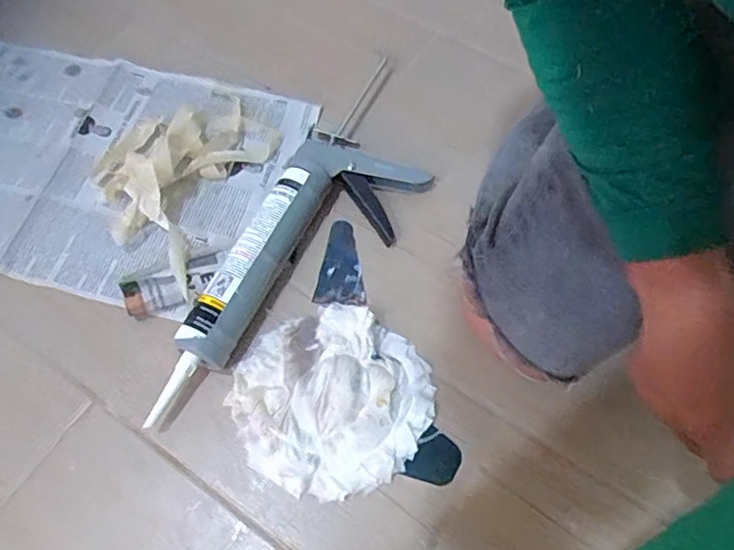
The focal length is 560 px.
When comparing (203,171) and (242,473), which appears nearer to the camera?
(242,473)

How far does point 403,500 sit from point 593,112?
0.348 metres

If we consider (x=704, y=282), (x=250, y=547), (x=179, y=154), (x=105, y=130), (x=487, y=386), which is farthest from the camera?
(x=105, y=130)

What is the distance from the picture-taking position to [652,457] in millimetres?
518

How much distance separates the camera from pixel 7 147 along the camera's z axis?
652mm

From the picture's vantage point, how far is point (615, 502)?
508 millimetres

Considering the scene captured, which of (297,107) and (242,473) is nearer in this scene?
(242,473)

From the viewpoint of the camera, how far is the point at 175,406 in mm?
525

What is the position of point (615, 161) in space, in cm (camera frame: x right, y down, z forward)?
(16.7, -7.6, 38.7)

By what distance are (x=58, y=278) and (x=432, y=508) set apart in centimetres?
44.6

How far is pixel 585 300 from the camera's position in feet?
1.445

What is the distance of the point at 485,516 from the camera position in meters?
0.505

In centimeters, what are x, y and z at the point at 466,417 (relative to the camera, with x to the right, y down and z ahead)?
(9.5, 13.6, 54.6)

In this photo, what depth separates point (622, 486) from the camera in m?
0.513

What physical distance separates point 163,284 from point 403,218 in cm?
26.3

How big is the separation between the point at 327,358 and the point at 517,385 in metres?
0.187

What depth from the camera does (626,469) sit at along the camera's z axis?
0.519 meters

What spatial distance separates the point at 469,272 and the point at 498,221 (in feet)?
0.167

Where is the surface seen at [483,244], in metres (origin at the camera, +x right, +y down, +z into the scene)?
(0.100, -0.026, 0.487)

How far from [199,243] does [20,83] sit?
357mm

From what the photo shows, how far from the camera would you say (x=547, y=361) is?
0.466m

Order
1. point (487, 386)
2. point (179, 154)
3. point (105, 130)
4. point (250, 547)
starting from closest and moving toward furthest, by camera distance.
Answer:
point (250, 547), point (487, 386), point (179, 154), point (105, 130)

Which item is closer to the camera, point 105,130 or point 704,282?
point 704,282
